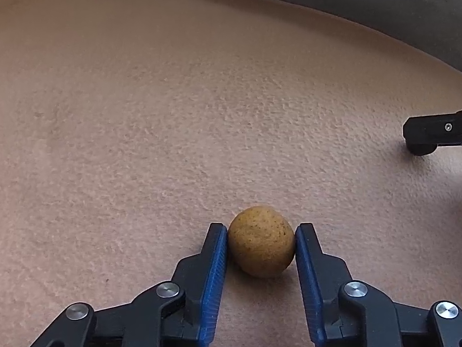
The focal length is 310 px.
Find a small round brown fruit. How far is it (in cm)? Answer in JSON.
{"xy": [261, 239], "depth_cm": 11.1}
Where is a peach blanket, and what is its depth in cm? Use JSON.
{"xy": [119, 122], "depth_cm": 14.3}
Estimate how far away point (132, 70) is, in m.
0.168
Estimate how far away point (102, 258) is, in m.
0.101
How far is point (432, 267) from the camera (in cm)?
15.0
